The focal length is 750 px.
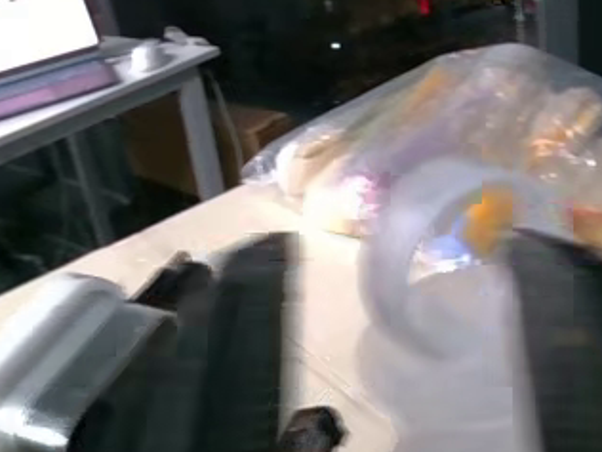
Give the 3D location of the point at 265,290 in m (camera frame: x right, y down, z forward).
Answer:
(-0.004, 0.007, 0.082)

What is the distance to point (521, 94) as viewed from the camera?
0.683 m

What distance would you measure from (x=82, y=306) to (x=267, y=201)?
57.8 cm

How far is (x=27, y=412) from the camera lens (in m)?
0.134

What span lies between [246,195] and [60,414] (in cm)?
62.8

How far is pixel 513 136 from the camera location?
0.645 m

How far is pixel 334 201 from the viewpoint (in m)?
0.633

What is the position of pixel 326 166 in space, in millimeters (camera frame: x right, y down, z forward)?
(24, -54, 688)

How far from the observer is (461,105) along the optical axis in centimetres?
68.7

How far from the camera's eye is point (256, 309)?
79 mm

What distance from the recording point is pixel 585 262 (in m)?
0.086

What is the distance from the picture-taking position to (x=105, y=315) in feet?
0.519

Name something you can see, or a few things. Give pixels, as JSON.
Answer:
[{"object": "open laptop", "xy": [8, 35]}]
